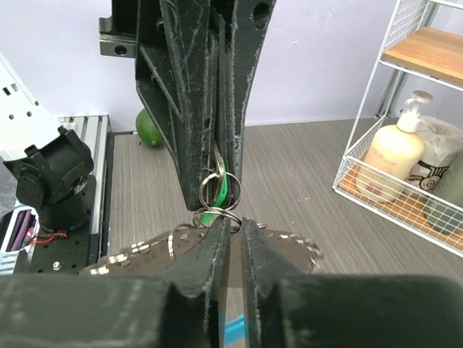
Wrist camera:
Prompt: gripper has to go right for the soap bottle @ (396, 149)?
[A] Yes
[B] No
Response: A

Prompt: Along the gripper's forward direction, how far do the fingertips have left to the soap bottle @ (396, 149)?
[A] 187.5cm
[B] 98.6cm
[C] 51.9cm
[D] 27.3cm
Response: D

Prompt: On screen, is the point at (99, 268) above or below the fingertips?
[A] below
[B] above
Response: A

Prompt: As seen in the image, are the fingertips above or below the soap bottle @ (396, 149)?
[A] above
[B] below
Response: B

